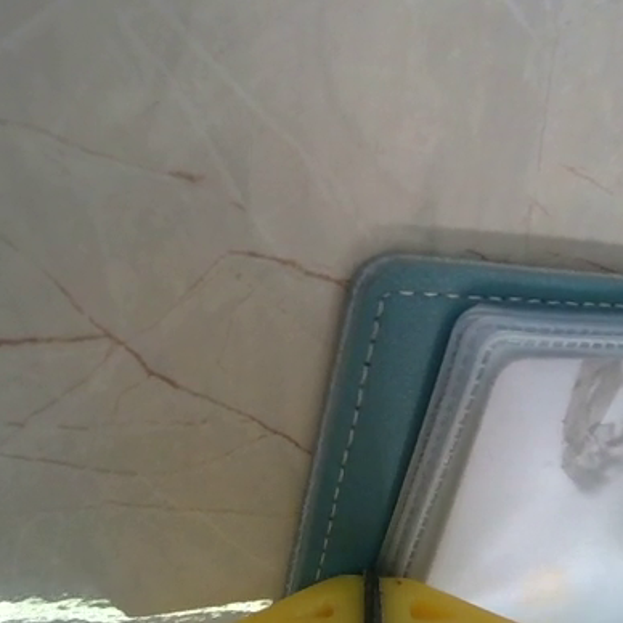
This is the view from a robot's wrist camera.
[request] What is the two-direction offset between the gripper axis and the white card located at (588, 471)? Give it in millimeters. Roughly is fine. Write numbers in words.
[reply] right thirty-one millimetres and up nineteen millimetres
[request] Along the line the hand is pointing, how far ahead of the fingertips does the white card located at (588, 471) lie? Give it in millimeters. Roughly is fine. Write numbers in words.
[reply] eight millimetres
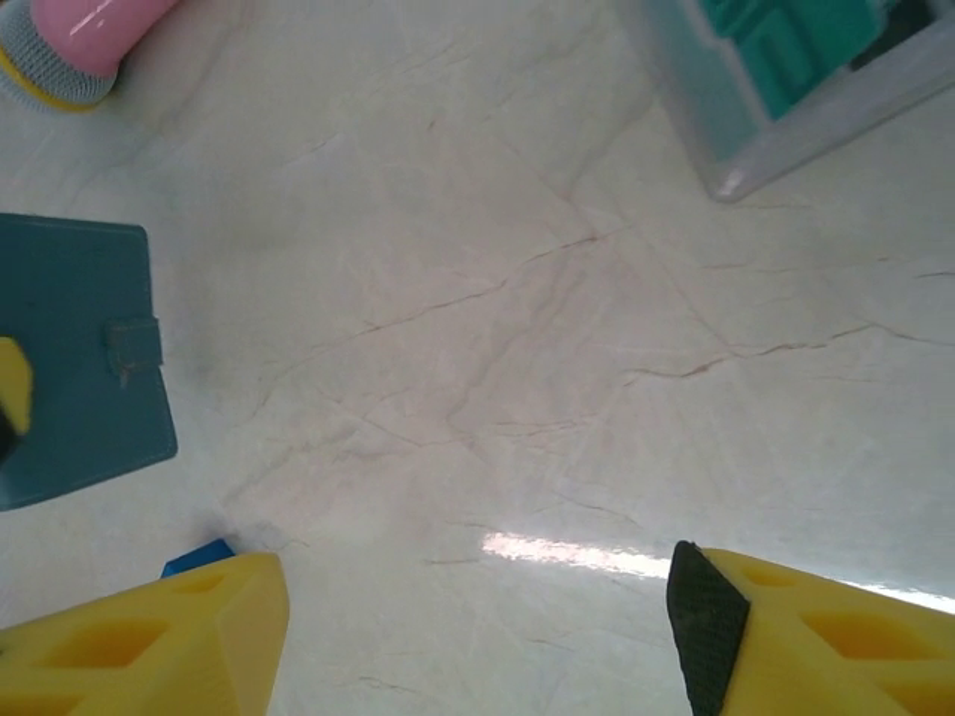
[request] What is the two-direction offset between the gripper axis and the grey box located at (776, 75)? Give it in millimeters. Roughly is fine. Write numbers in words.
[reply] right sixty-eight millimetres and up seventy-two millimetres
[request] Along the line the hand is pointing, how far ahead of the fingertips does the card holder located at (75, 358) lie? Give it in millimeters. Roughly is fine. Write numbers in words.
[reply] one hundred thirty-two millimetres
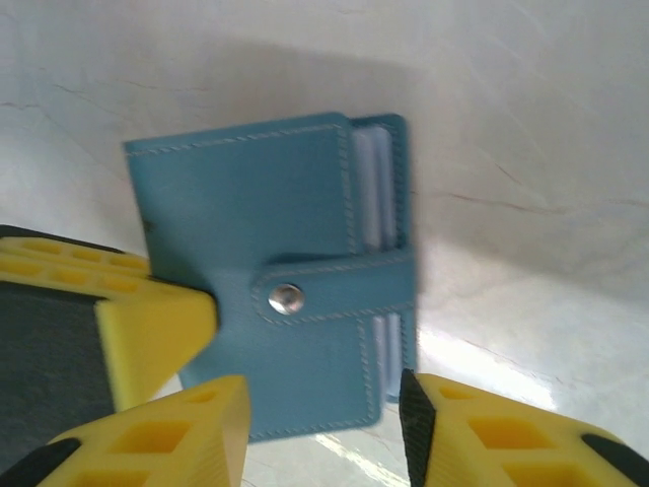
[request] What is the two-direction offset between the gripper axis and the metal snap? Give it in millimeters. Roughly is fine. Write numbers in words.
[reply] left twelve millimetres and up three millimetres
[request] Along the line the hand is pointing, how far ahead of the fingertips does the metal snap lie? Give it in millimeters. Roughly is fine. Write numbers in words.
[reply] thirty-five millimetres
